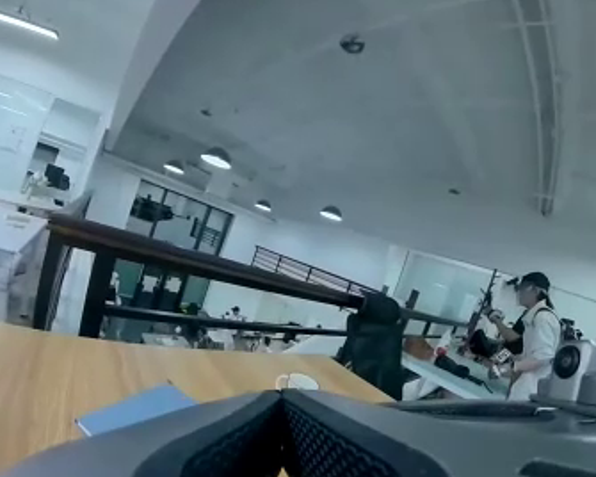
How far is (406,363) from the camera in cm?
154.8

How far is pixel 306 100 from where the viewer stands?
11.776 ft

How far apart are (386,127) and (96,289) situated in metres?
3.99

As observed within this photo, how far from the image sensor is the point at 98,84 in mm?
3378

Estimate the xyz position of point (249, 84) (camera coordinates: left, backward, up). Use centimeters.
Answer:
(63.3, -347.7, 216.1)

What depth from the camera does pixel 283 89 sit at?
3462 millimetres

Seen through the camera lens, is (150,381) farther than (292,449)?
Yes

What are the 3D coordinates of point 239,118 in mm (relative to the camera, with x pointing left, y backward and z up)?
(978, -4396, 2087)

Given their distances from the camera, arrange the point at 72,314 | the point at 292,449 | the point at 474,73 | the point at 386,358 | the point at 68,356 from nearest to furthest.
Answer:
1. the point at 292,449
2. the point at 68,356
3. the point at 386,358
4. the point at 72,314
5. the point at 474,73

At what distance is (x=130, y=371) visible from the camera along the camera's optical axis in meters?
0.47

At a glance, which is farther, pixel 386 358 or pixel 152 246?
pixel 386 358

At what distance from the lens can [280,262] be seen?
6.30 meters

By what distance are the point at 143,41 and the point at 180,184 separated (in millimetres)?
4860

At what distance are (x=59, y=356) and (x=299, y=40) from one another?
321.8 centimetres

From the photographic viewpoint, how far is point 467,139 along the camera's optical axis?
335.8 centimetres

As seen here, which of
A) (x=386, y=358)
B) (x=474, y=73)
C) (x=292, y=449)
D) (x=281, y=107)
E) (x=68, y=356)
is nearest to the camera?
(x=292, y=449)

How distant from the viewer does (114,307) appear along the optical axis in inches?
26.77

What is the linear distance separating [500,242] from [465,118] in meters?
2.80

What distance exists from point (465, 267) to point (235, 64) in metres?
5.51

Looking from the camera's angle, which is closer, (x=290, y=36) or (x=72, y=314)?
(x=72, y=314)

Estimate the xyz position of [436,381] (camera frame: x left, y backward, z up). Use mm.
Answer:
(-839, -1380, -828)

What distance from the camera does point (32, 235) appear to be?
0.99 m

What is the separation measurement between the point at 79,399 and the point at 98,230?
44.5cm
